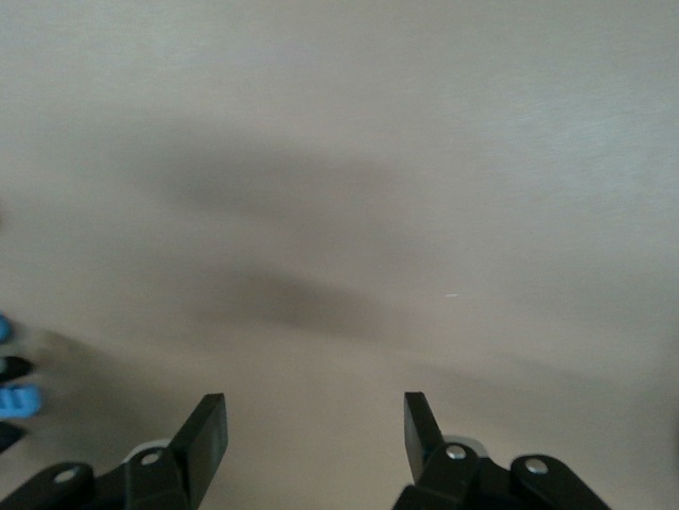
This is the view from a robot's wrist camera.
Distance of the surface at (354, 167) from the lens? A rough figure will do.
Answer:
23 centimetres
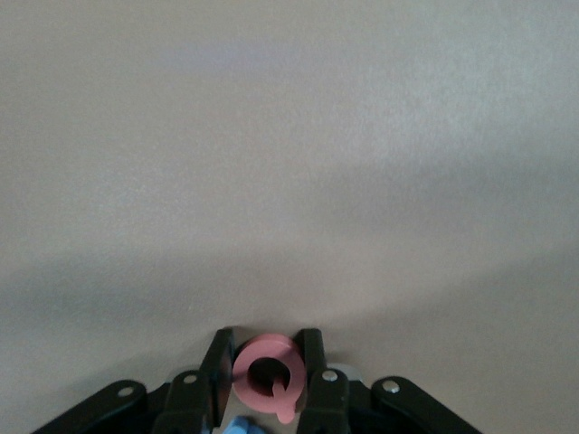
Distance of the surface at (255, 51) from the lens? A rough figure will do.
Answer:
15 centimetres
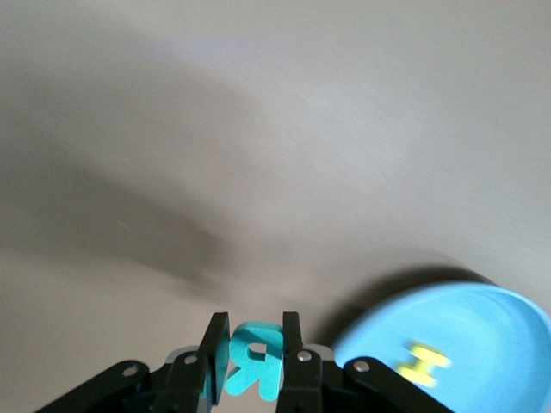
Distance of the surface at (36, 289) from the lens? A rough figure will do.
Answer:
20 centimetres
